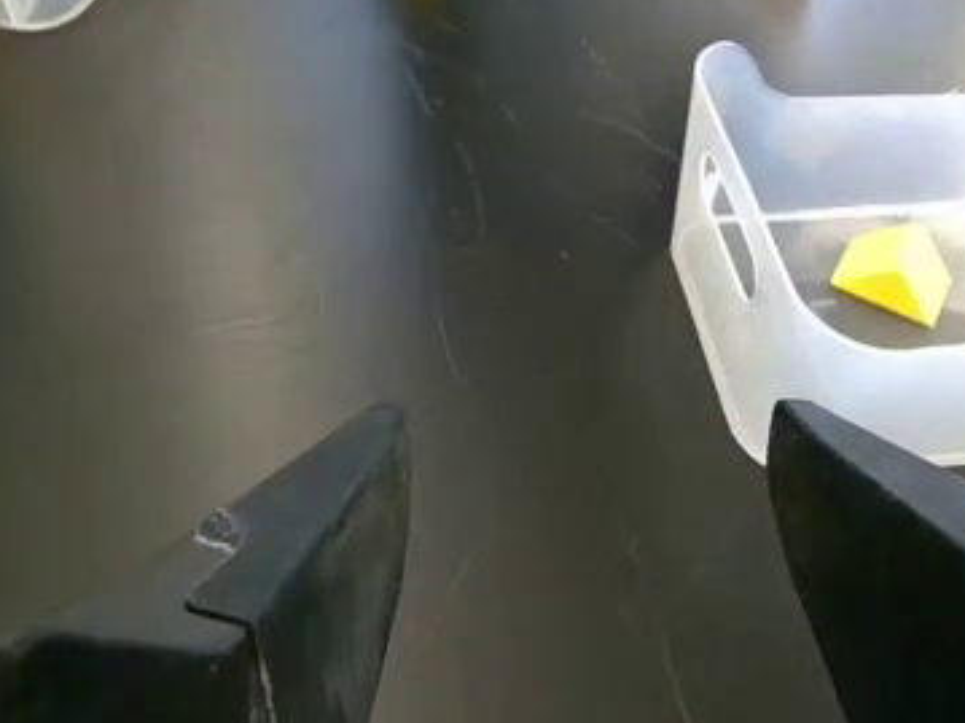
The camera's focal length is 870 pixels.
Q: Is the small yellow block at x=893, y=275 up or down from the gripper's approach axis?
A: down
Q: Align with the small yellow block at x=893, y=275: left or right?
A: right
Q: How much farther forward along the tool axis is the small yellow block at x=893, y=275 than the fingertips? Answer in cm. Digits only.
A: 22.4
